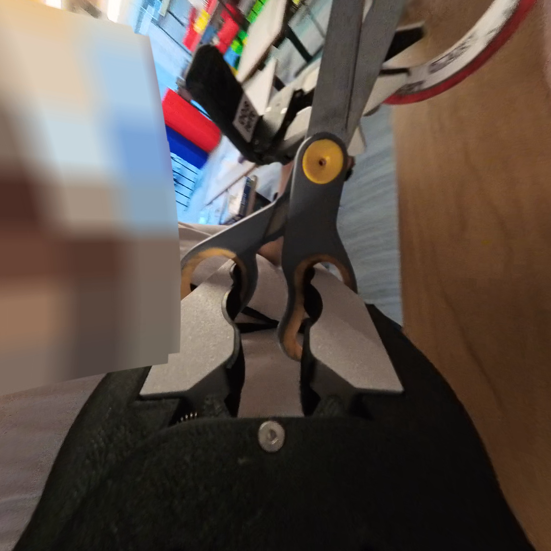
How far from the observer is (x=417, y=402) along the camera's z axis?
0.060m

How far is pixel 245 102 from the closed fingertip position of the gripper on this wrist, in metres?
0.192

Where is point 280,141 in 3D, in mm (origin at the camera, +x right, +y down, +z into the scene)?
(5, -129, 223)

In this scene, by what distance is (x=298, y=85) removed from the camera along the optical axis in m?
0.229

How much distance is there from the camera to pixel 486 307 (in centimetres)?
17.2

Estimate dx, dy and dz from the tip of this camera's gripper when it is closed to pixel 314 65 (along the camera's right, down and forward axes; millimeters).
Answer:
(39, -186, 66)

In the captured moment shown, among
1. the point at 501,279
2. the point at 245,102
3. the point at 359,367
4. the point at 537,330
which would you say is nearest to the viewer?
the point at 359,367

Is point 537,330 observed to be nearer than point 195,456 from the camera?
No

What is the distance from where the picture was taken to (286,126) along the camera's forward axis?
8.83 inches

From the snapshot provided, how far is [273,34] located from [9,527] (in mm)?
3138

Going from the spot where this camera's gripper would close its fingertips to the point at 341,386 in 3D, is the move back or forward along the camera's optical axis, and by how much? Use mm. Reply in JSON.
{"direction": "back", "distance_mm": 88}

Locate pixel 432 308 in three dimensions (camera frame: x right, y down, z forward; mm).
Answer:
(134, 29, 198)

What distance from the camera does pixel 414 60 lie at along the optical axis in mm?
292

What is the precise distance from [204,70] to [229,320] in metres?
0.229

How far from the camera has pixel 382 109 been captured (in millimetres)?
1914

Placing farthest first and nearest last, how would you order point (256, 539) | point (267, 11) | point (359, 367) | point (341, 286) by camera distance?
1. point (267, 11)
2. point (341, 286)
3. point (359, 367)
4. point (256, 539)

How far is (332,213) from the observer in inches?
3.94

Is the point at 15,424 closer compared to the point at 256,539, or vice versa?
the point at 256,539

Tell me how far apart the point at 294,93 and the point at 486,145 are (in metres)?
0.181

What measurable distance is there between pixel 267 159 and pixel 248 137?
1.68 inches

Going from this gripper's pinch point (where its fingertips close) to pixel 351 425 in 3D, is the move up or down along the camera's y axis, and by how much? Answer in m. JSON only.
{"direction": "down", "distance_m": 0.047}

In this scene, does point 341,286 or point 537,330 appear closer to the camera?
point 341,286

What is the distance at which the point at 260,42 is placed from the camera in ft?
7.884

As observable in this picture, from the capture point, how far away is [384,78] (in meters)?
0.150

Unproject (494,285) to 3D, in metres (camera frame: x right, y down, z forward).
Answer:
(0.164, 0.008, 0.173)

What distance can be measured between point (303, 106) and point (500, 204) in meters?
0.193

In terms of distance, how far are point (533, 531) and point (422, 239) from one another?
7.89 inches
